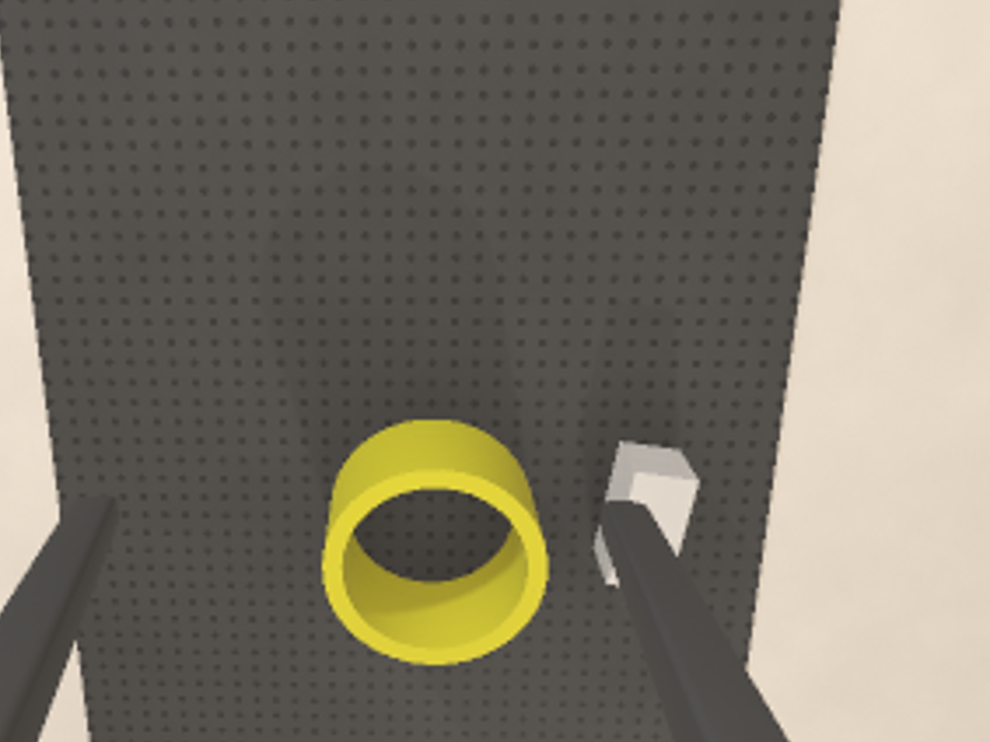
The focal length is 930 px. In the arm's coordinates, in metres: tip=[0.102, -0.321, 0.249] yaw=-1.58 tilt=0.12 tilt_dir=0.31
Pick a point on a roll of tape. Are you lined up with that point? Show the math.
Roll of tape: at (435, 607)
Spot straight below the gripper: (385, 215)
Offset right in the image ≈ 0.027 m
Offset up in the image ≈ -0.175 m
Image right, in the arm's axes = (cos(yaw), sin(yaw)) = (cos(-1.58), sin(-1.58)) = (-0.009, -1.000)
Image up, in the arm's axes = (-sin(yaw), cos(yaw)) = (1.000, -0.009)
Move = offset right × image right + offset up × image up = 0.027 × (-0.009, -1.000) + (-0.175) × (1.000, -0.009) = (-0.175, -0.025) m
New position = tip + move = (0.102, -0.321) + (-0.175, -0.025) = (-0.073, -0.346) m
Length of the move = √((-0.175)² + (-0.025)²) = 0.177 m
Lined up (within 0.02 m)? 0.177 ≥ 0.02, so no
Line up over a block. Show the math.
Block: at (652, 484)
Spot straight below the gripper: (385, 215)
Offset right in the image ≈ 0.113 m
Offset up in the image ≈ -0.105 m
Image right, in the arm's axes = (cos(yaw), sin(yaw)) = (cos(-1.58), sin(-1.58)) = (-0.009, -1.000)
Image up, in the arm's axes = (-sin(yaw), cos(yaw)) = (1.000, -0.009)
Move = offset right × image right + offset up × image up = 0.113 × (-0.009, -1.000) + (-0.105) × (1.000, -0.009) = (-0.106, -0.112) m
New position = tip + move = (0.102, -0.321) + (-0.106, -0.112) = (-0.004, -0.433) m
Length of the move = √((-0.106)² + (-0.112)²) = 0.154 m
Lined up to begin with (within 0.02 m)? 0.154 ≥ 0.02, so no
